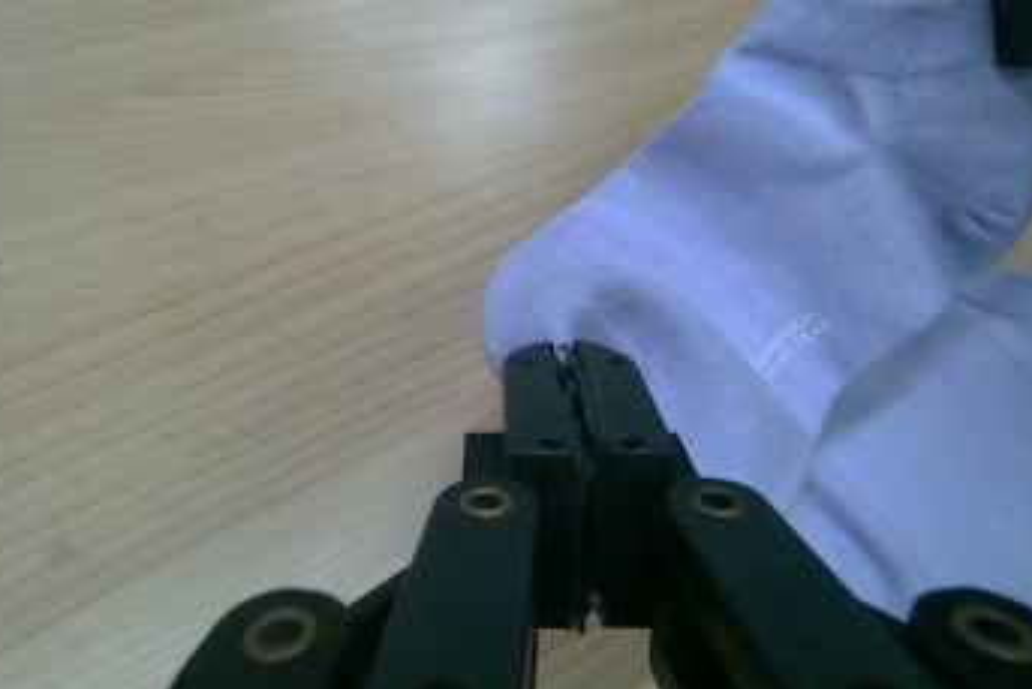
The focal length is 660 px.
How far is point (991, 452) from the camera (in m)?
0.198
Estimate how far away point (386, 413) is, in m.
0.186
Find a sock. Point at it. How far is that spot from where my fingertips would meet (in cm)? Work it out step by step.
Where the fingertips would meet: pixel (552, 404), depth ~ 11.4 cm
Sock: pixel (840, 185), depth ~ 13.9 cm
Ahead = object depth - fingertip depth = 13.9 - 11.4 = 2.5 cm
Right of the fingertips ~ 6.4 cm
Down from the fingertips ~ -4.5 cm
Distance = sqrt(ahead**2 + right**2 + down**2) = sqrt(2.5**2 + 6.4**2 + (-4.5)**2) = 8.2 cm
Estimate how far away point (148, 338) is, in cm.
19.2
